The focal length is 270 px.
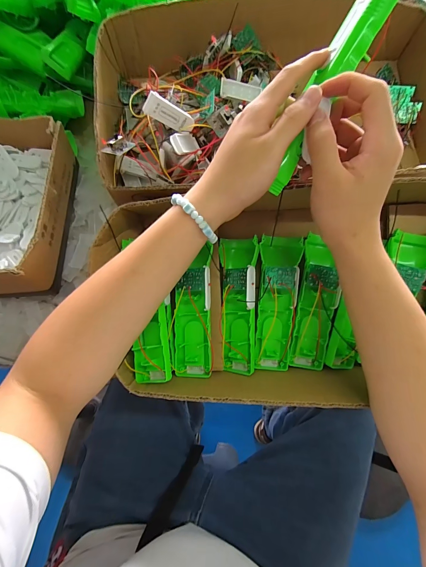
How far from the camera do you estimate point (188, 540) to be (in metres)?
0.315

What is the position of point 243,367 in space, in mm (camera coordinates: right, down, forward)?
(37, 103, 332)

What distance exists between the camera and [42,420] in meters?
0.220

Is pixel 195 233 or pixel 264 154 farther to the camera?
pixel 195 233

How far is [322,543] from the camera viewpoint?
40.5 centimetres

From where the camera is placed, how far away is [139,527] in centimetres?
38.3

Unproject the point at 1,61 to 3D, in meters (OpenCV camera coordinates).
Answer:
(-0.316, -0.332, 0.408)

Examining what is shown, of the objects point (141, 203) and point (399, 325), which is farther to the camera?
point (141, 203)

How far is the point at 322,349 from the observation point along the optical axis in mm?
330

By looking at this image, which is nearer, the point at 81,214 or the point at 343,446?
the point at 81,214

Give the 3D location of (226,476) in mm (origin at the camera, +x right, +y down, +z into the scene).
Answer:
(23, 328, 463)

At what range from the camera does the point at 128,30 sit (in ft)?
1.138

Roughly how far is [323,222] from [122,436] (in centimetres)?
46.6

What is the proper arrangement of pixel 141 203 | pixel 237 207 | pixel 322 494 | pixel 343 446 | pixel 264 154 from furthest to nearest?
pixel 343 446 → pixel 322 494 → pixel 141 203 → pixel 237 207 → pixel 264 154

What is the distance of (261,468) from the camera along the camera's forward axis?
465 mm

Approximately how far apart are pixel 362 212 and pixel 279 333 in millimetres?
172

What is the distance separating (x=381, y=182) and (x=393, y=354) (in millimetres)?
138

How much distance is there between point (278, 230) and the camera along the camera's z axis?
36.5 centimetres

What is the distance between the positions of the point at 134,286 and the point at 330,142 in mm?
193

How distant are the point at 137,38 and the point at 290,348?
0.446 meters

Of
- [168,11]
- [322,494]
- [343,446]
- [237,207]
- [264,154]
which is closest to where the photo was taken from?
[264,154]

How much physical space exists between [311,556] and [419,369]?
369mm

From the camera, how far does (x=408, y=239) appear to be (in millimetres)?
315
